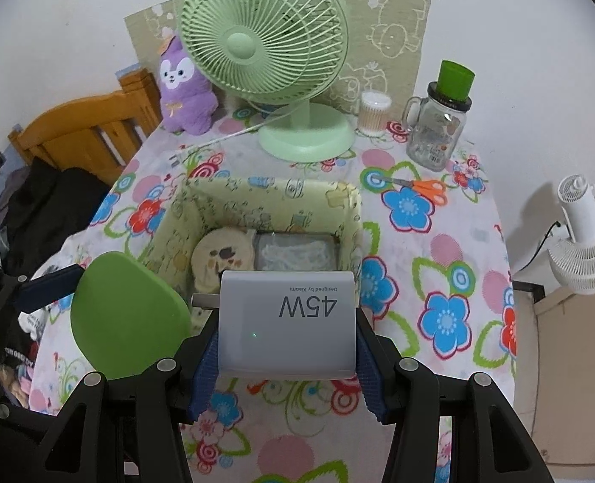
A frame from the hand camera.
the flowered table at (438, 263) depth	31.0 centimeters
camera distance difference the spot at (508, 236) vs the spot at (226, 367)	57.9 centimeters
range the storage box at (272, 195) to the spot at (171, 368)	21.8 centimeters
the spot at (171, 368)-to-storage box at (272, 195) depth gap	19.8 centimeters
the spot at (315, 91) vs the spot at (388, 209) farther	the spot at (388, 209)
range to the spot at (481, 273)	29.8 centimeters
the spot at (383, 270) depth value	30.9 centimeters
